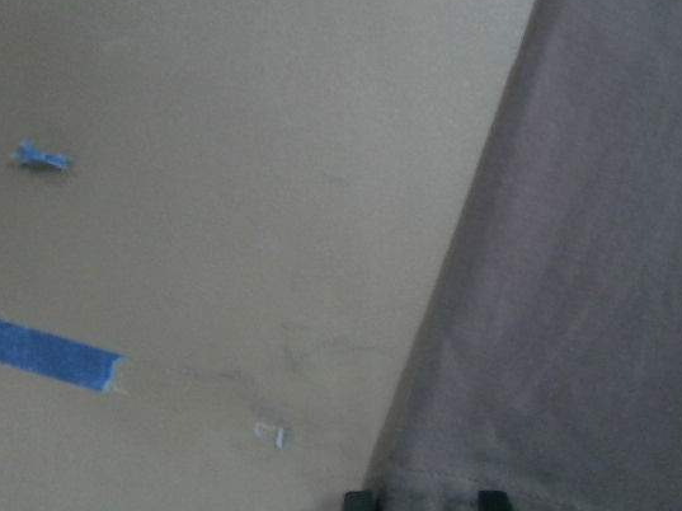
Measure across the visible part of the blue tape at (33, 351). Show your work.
Actual size ≈ 1.0 cm
Opposite edges: (39, 374), (51, 334)
Size in the image = √((51 − 39)² + (374 − 334)²) = 42 px
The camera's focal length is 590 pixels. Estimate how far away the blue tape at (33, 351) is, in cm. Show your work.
Distance = focal length × actual size ÷ size in the image = 590 × 1.0 ÷ 42 = 14.0 cm
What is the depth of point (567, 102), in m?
0.166
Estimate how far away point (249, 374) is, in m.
0.154
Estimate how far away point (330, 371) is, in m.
0.157
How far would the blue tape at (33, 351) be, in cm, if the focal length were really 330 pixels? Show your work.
Distance = focal length × actual size ÷ size in the image = 330 × 1.0 ÷ 42 = 7.9 cm
